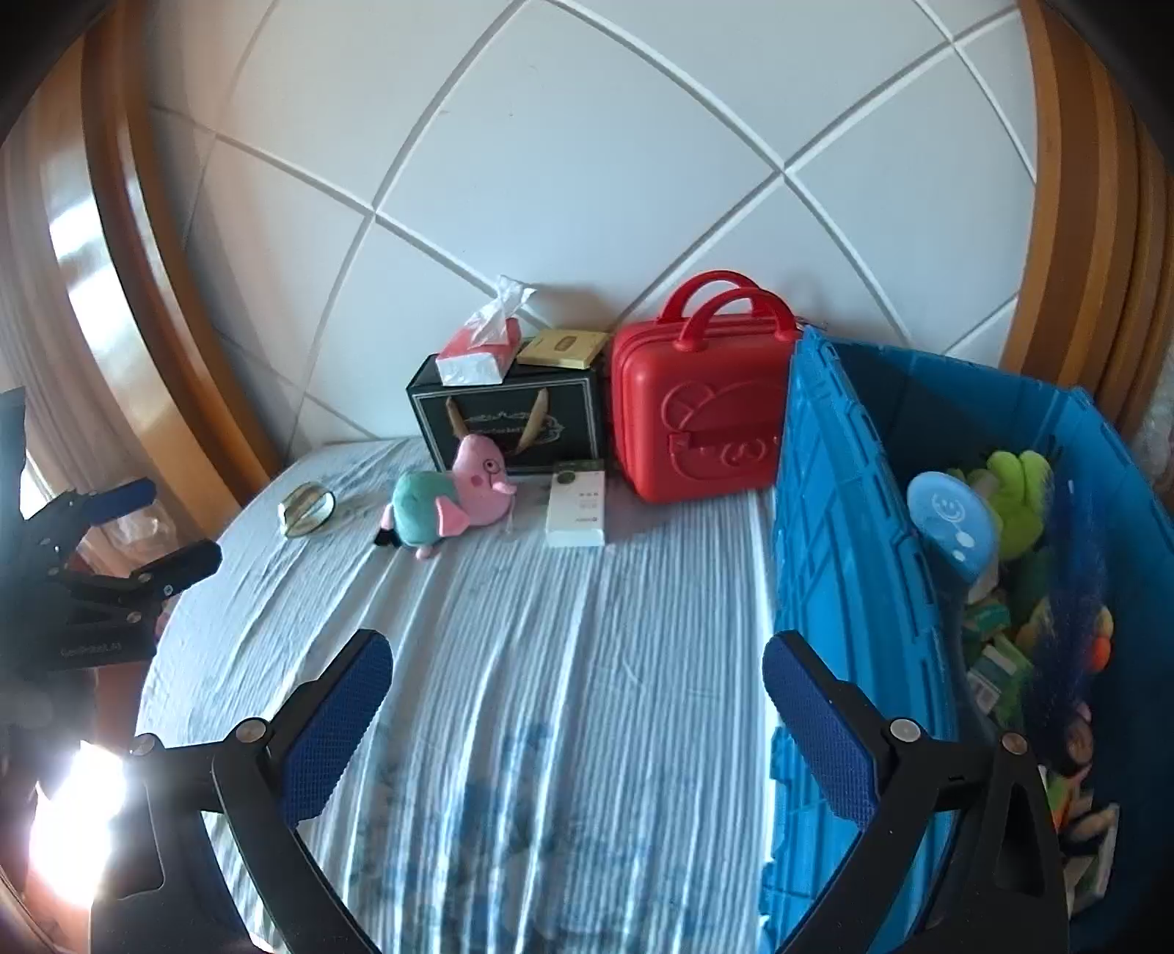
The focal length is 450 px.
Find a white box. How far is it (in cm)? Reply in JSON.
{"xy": [577, 507], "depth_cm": 61.0}
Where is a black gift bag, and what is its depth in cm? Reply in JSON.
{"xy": [507, 419], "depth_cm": 64.0}
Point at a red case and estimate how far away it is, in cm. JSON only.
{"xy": [698, 412], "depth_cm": 51.1}
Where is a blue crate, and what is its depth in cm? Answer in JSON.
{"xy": [830, 514], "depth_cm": 26.0}
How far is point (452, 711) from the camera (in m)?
0.455
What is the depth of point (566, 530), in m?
0.585
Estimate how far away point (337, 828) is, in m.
0.349
